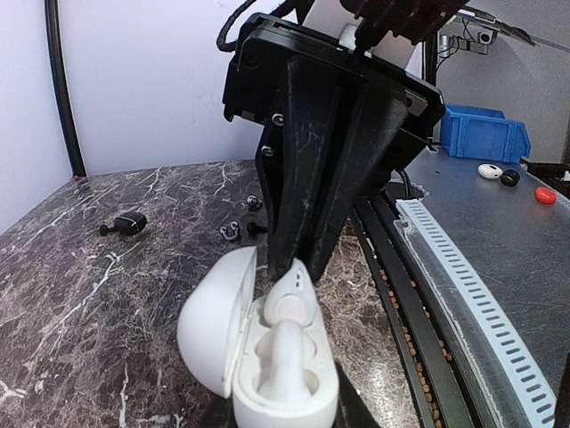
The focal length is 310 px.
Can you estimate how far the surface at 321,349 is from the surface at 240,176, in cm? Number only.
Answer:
57.6
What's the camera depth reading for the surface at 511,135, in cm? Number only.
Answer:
58.3
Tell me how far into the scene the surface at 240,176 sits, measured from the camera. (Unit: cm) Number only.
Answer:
62.9
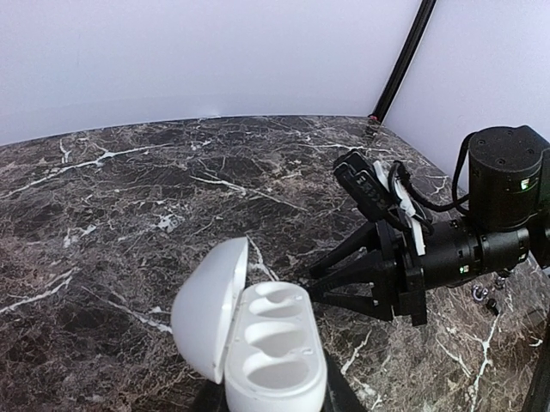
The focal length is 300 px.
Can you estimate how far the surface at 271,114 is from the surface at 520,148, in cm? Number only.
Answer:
57.5
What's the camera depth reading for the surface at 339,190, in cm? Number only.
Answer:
47.2
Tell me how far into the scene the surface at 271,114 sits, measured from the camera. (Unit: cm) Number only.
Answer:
67.0
